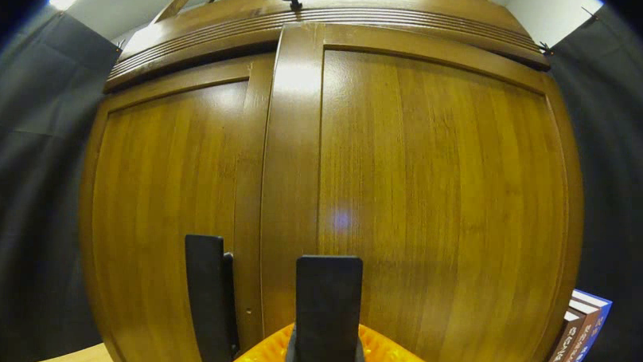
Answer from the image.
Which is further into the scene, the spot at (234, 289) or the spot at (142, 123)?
the spot at (142, 123)
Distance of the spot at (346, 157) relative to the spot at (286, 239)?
7.8 cm
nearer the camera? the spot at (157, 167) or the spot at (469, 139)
the spot at (469, 139)
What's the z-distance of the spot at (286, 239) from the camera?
16.7 cm
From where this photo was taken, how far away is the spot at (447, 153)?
18.3 cm
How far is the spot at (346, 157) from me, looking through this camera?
18.3 cm
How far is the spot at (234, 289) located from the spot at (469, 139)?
24.5 cm
